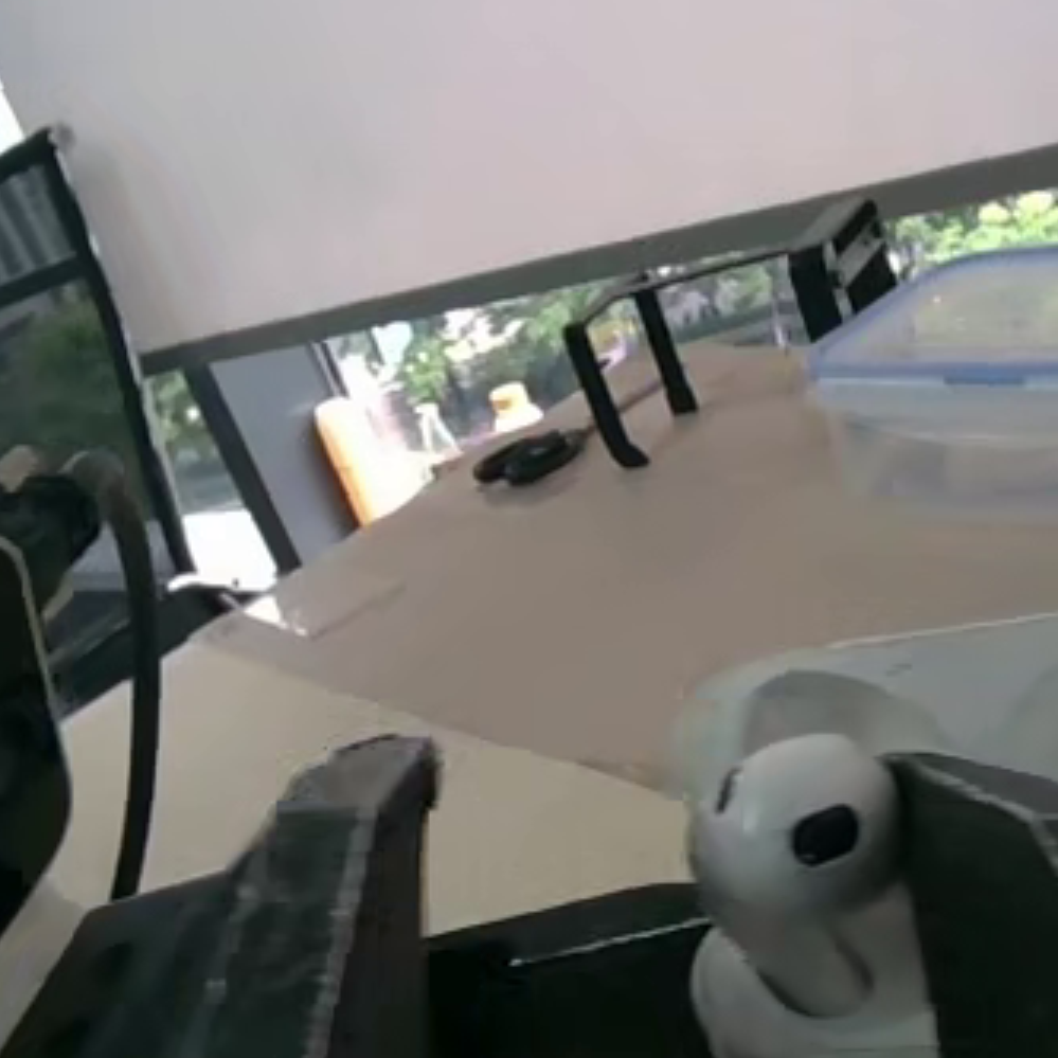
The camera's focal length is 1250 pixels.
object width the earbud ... 15 millimeters
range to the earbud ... 90 millimeters
